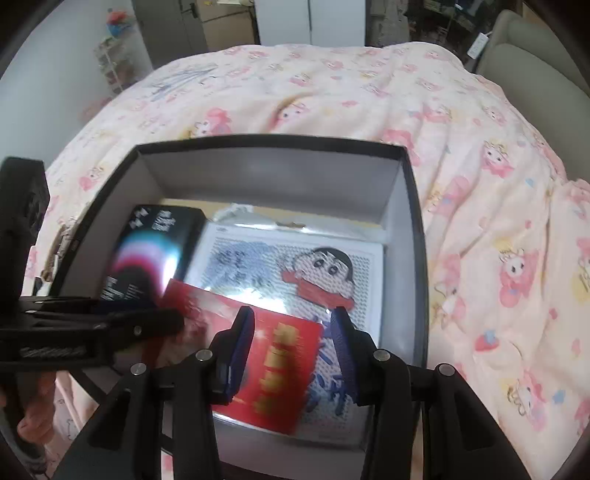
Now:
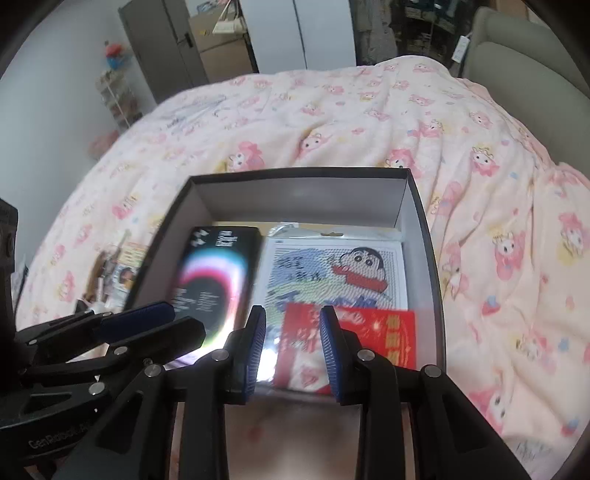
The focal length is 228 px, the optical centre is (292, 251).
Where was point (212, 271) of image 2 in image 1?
[143, 260]
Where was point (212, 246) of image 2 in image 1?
[148, 229]
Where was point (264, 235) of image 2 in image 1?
[208, 219]
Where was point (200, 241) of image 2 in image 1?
[138, 222]
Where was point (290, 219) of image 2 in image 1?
[246, 200]
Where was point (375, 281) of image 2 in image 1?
[338, 298]
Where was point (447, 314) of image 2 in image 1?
[432, 351]
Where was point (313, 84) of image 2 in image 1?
[311, 57]
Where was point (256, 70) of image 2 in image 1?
[257, 43]
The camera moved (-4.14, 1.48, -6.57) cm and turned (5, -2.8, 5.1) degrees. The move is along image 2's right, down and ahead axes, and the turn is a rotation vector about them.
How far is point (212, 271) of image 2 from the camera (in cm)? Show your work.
In image 1: (143, 260)
Lens distortion: too large to triangulate
Depth ≈ 26.1 cm
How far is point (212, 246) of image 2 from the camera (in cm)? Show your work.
In image 1: (148, 229)
Lens distortion: too large to triangulate
Depth ≈ 28.0 cm
